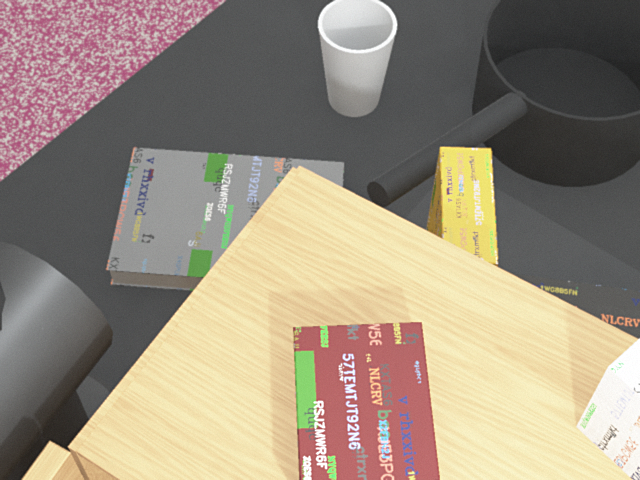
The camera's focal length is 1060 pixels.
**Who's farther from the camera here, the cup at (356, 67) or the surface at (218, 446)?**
The cup at (356, 67)

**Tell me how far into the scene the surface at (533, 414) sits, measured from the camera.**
About 58.5 centimeters

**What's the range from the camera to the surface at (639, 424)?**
About 52.6 centimeters

